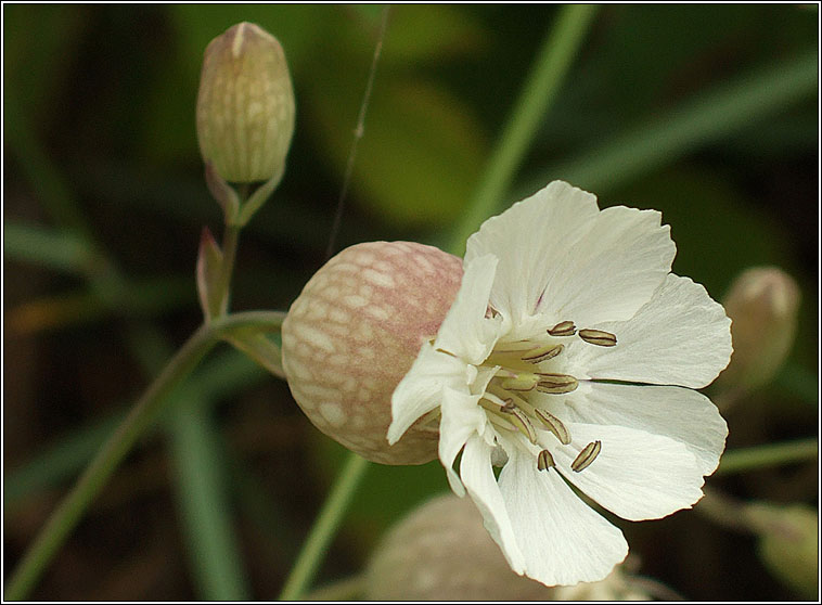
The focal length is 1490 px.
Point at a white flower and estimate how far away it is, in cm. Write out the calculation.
Location: (570, 380)
Endpoints: (561, 581), (580, 191)
Size in pixels = √((580 − 561)² + (581 − 191)²) = 390 px
Real size ≈ 2.1 cm
Depth = focal length × real size ÷ size in pixels = 1490 × 2.1 ÷ 390 = 8.0 cm
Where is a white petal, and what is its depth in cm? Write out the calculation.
Location: (649, 414)
Endpoints: (544, 395), (727, 432)
Size in pixels = √((727 − 544)² + (432 − 395)²) = 187 px
Real size ≈ 1.0 cm
Depth = focal length × real size ÷ size in pixels = 1490 × 1.0 ÷ 187 = 8.0 cm
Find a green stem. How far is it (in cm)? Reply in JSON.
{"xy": [228, 265], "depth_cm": 9.2}
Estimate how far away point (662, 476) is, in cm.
8.1
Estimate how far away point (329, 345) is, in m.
0.081
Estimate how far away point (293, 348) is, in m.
0.082
